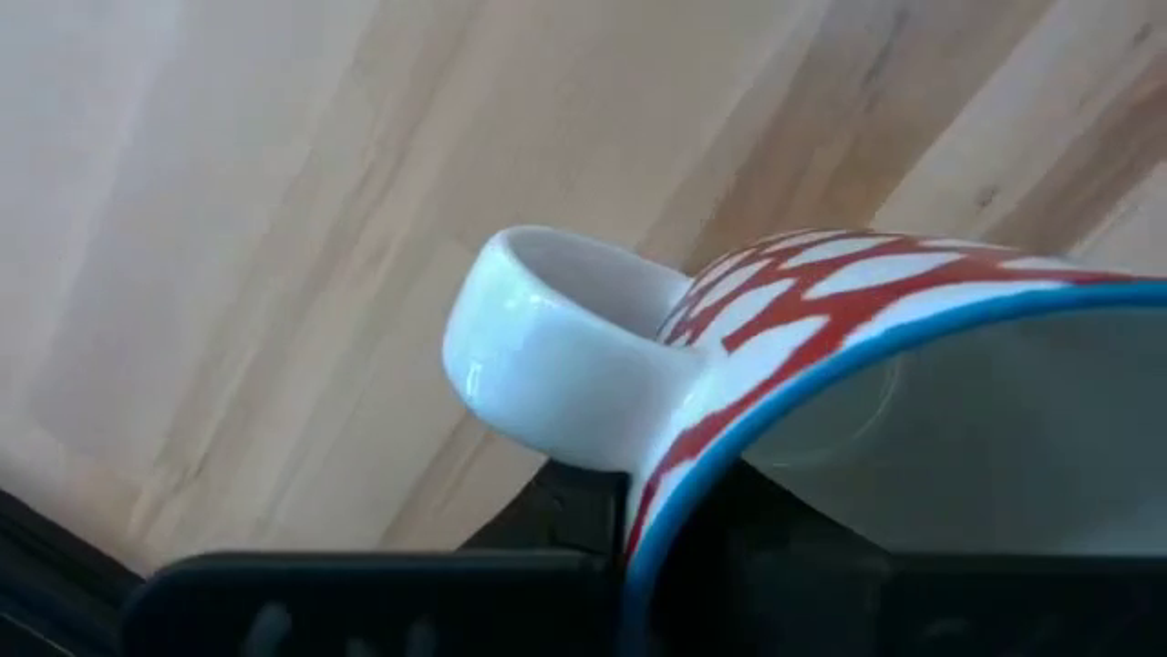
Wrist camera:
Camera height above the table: 16 cm.
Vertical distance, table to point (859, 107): 0 cm.
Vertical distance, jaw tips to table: 6 cm.
